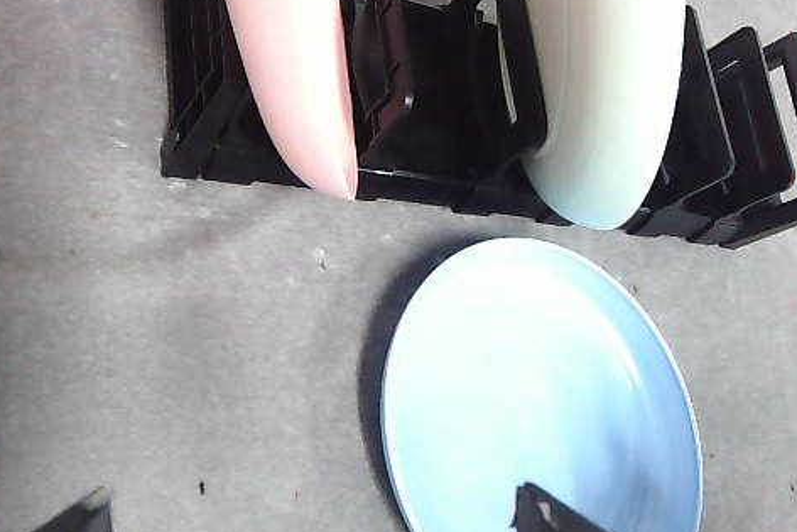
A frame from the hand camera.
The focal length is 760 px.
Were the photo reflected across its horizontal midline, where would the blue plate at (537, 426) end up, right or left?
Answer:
right
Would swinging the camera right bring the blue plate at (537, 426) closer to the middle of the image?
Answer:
yes
